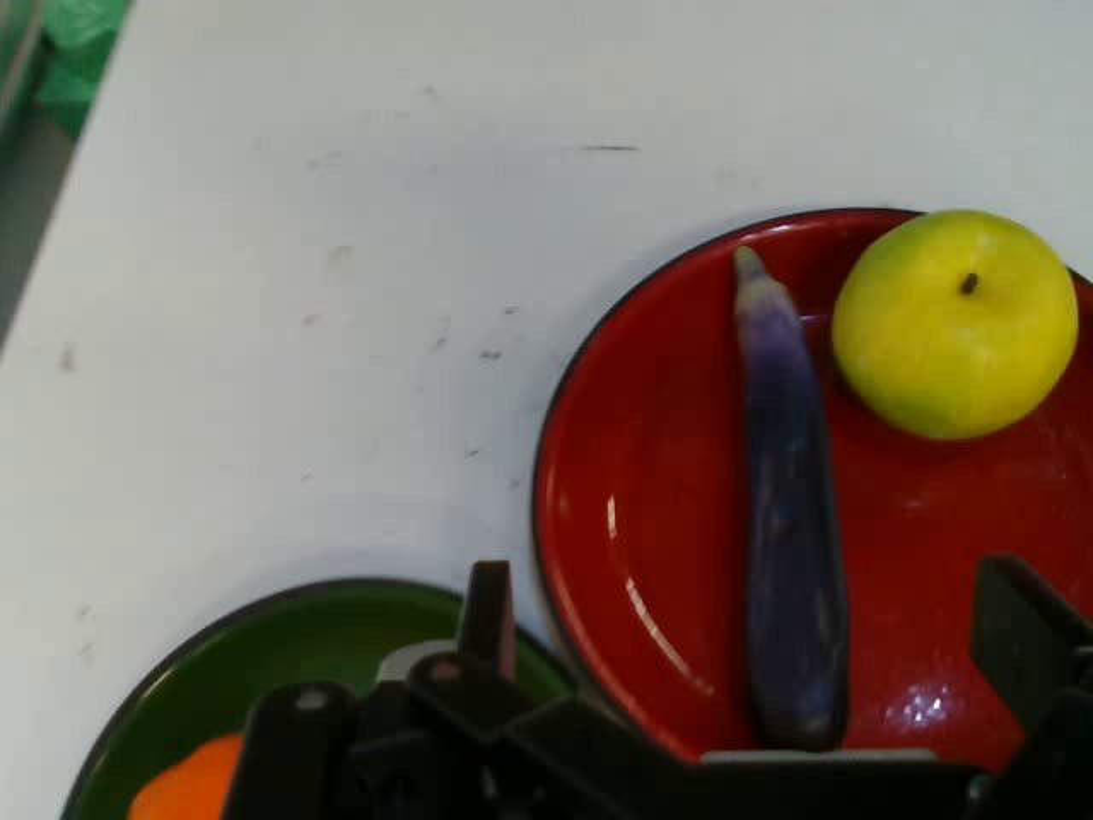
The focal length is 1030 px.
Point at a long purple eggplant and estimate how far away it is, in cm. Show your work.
Position in the image: (798, 632)
Endpoints: (751, 499), (832, 497)
Size in pixels = sqrt((832 - 751)^2 + (499 - 497)^2) = 81 px
Real size: about 2.9 cm
Distance from the camera = focal length * real size / size in pixels = 1030 * 2.9 / 81 = 36.9 cm
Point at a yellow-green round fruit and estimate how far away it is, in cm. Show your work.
Position in the image: (953, 328)
Endpoints: (954, 212), (954, 438)
Size in pixels = 438 - 212 = 226 px
Real size: about 8.2 cm
Distance from the camera = focal length * real size / size in pixels = 1030 * 8.2 / 226 = 37.4 cm
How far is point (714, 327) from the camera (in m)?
0.447
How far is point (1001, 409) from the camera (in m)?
0.368
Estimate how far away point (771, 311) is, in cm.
41.3
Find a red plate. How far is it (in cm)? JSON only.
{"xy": [639, 470], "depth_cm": 43.5}
